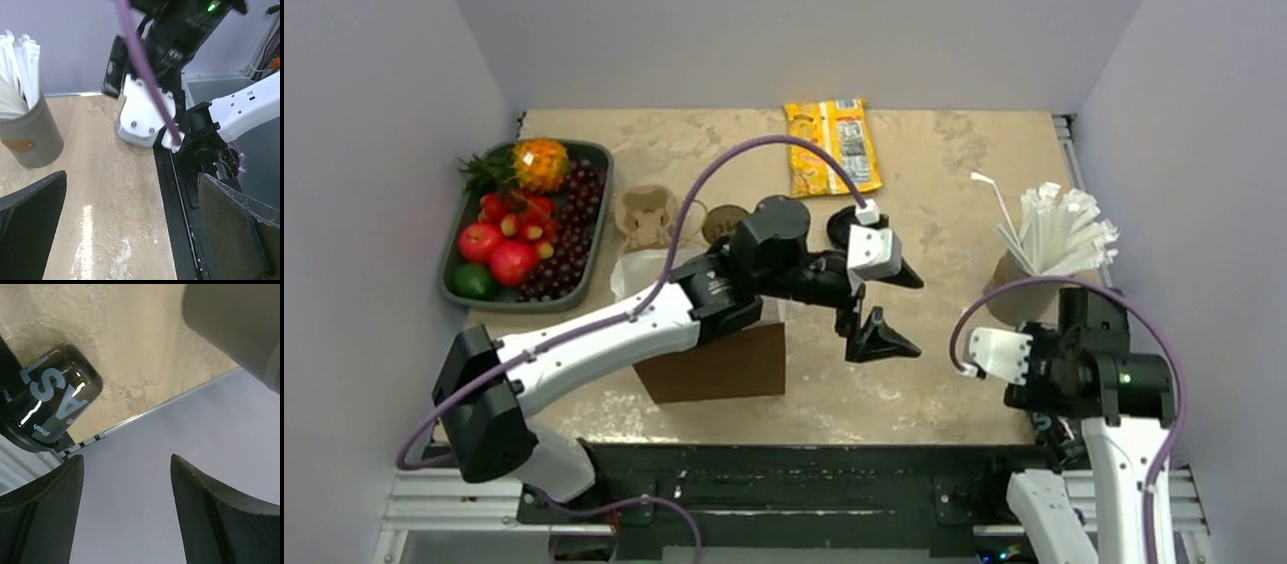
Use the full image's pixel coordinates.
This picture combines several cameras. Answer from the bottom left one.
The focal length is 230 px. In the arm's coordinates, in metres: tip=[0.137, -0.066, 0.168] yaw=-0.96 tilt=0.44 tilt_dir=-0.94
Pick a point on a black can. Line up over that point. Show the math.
Black can: pixel (42, 397)
Spot straight below the gripper: (75, 360)
Offset right in the image ≈ -0.040 m
Offset up in the image ≈ -0.019 m
Image right, in the arm's axes = (cos(yaw), sin(yaw)) = (cos(-0.96), sin(-0.96)) = (0.574, -0.819)
Image up, in the arm's axes = (-sin(yaw), cos(yaw)) = (0.819, 0.574)
Move = offset right × image right + offset up × image up = -0.040 × (0.574, -0.819) + (-0.019) × (0.819, 0.574) = (-0.039, 0.022) m
Target = tip + move = (0.137, -0.066) + (-0.039, 0.022) = (0.098, -0.044) m
Distance to move = √((-0.039)² + 0.022²) = 0.045 m
Lined up to begin with (within 0.02 m)? 0.045 ≥ 0.02, so no
